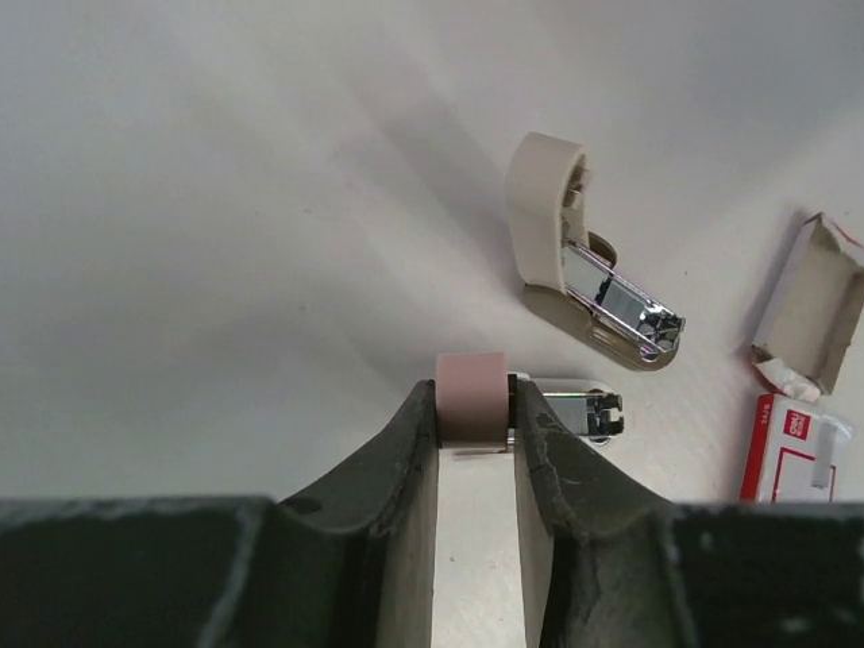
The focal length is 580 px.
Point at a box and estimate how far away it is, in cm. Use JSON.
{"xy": [802, 438], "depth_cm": 22.5}
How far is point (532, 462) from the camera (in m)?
0.09
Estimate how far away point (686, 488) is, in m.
0.22
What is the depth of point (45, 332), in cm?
16.5
